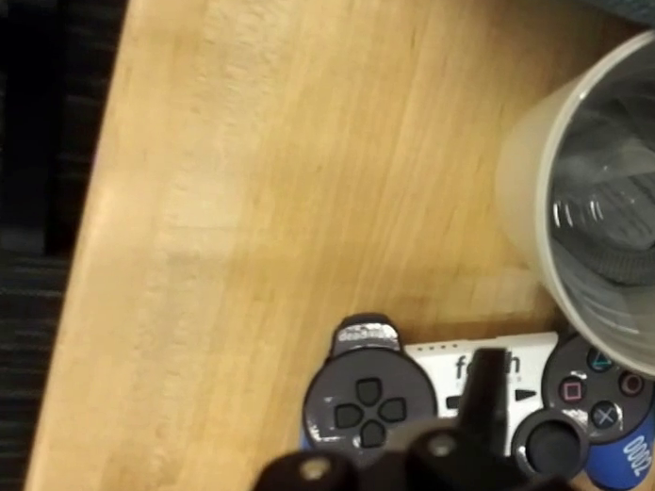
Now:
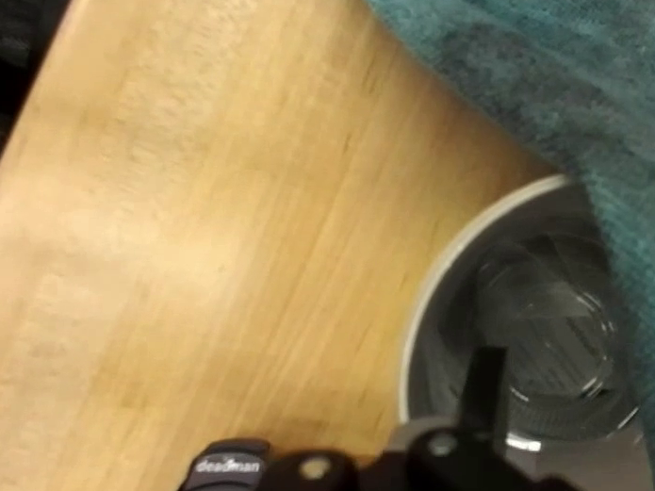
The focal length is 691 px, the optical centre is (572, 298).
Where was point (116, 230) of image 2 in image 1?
[223, 143]
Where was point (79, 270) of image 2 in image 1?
[198, 183]
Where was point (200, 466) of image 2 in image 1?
[341, 337]
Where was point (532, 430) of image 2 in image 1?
[612, 278]
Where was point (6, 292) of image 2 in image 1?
[139, 210]
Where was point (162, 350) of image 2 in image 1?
[280, 247]
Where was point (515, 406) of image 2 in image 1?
[597, 261]
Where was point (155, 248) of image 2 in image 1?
[260, 156]
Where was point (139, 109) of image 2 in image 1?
[224, 28]
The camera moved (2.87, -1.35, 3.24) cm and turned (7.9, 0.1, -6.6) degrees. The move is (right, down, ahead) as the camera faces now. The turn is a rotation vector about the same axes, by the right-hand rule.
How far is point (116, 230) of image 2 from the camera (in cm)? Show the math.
Same point in image 1: (223, 143)
Lens distortion: small
Corrected for the turn = (223, 143) rotated by (-7.9, -0.1, 6.6) degrees = (244, 202)
Disparity in x = 244 − 116 = 128 px
Pixels from centre = 244 − 572 = -328 px
Depth = (focal length × move right − pixels from centre × move ahead) ÷ disparity = (691 × 2.87 − (-328) × 3.24) ÷ 128 = (1983.17 − (-1062.72)) ÷ 128 = 3045.89 ÷ 128 = 23.8 cm
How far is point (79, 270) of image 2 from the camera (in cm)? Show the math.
Same point in image 1: (198, 183)
Lens distortion: small
Corrected for the turn = (198, 183) rotated by (-7.9, -0.1, 6.6) degrees = (213, 238)
Disparity in x = 213 − 79 = 134 px
Pixels from centre = 213 − 572 = -359 px
Depth = (focal length × move right − pixels from centre × move ahead) ÷ disparity = (691 × 2.87 − (-359) × 3.24) ÷ 134 = (1983.17 − (-1163.16)) ÷ 134 = 3146.33 ÷ 134 = 23.5 cm
